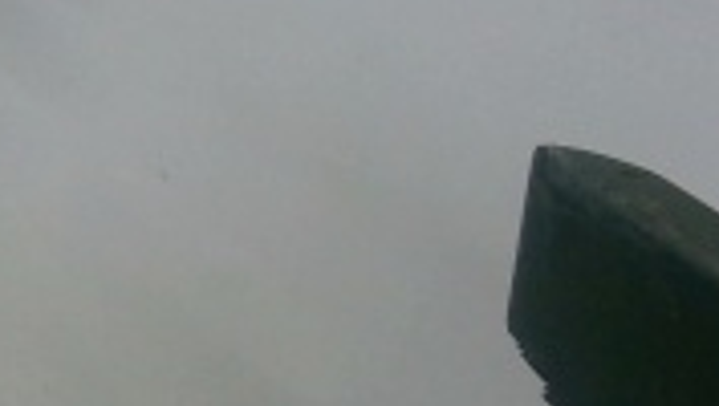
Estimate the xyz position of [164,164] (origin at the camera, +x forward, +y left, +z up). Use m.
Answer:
(0.218, 0.049, 0.010)

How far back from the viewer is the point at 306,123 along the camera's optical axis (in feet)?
0.762

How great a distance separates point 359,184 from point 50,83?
88mm

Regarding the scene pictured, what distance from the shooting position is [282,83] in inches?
9.46

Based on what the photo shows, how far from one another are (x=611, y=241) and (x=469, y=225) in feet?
0.416

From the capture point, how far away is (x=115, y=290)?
19.4 cm

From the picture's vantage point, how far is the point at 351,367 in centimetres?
19.1

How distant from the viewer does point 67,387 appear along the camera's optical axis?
0.585ft

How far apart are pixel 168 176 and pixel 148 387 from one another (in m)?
0.057

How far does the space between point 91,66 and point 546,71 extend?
0.404 feet

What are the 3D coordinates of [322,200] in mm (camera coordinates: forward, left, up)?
(218, 10, 0)

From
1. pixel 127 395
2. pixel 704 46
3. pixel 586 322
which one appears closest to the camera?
pixel 586 322

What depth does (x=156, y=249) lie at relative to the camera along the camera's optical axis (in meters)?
0.202

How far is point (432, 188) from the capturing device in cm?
22.4

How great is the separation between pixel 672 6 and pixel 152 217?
163mm

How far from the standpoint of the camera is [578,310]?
0.315 feet

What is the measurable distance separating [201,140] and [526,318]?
0.138 m

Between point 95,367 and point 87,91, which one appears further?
point 87,91

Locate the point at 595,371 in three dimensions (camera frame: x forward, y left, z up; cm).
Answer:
(9.5, -2.3, -1.7)

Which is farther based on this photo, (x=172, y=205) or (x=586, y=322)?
(x=172, y=205)

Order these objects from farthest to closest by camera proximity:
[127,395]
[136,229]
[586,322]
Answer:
[136,229] → [127,395] → [586,322]

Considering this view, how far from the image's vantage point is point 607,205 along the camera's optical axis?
0.093 meters
